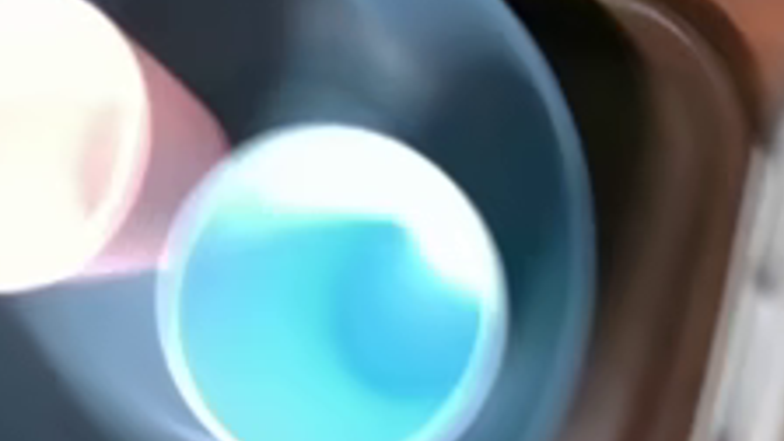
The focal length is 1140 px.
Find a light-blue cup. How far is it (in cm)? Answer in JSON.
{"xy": [334, 295], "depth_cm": 32.1}
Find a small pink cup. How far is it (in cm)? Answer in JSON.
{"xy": [36, 145], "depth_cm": 27.6}
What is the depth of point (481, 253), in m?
0.24
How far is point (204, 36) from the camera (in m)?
0.35
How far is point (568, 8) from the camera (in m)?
0.33
